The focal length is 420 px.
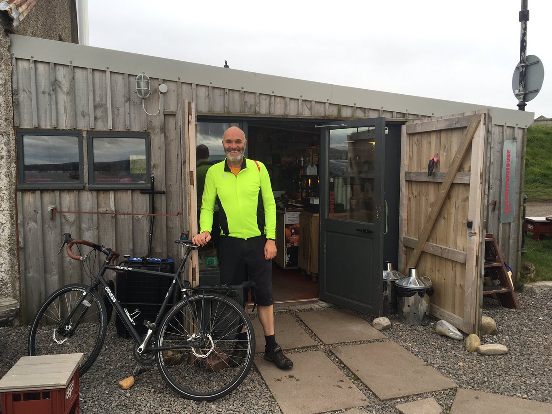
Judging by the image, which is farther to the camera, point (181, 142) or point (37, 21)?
point (37, 21)

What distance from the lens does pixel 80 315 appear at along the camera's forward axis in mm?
3463

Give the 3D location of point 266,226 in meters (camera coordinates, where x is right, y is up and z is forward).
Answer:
(-0.08, -0.16, 3.58)

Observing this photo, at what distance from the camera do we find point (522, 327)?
471cm

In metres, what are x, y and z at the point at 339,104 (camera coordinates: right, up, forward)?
(0.80, 1.29, 5.27)

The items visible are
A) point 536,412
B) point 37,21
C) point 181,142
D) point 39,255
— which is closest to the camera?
point 536,412

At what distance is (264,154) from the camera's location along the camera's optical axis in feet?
26.6

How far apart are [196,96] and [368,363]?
3.32 meters

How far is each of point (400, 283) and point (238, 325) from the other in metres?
2.30

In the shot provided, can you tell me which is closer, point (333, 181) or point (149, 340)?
point (149, 340)

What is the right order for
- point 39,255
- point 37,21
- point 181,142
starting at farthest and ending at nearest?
point 37,21 → point 39,255 → point 181,142

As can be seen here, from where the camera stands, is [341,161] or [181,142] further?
[341,161]

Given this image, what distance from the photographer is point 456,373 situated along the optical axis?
363 centimetres

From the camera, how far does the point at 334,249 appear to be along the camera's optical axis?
5180 millimetres

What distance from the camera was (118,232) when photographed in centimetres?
470

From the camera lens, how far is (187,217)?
3.60 meters

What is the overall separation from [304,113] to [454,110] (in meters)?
2.20

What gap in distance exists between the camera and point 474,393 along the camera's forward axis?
3.28 metres

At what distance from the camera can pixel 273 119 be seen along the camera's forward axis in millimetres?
5023

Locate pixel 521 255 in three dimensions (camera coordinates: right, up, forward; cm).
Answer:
(459, -91, 782)

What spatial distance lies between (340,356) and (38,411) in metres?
2.49

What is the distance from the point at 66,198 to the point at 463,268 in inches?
170

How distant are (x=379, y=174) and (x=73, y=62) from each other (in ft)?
11.4
